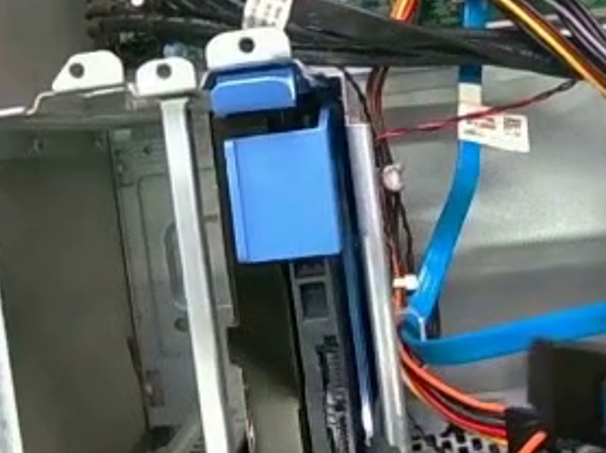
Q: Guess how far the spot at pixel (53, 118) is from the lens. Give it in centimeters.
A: 21.6
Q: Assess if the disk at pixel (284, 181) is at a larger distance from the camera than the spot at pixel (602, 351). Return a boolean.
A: True
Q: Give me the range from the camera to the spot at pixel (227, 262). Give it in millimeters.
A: 188
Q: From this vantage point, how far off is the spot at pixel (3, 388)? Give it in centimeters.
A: 18.1
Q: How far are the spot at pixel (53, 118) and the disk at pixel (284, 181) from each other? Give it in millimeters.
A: 71
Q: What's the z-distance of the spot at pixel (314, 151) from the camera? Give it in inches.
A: 7.1
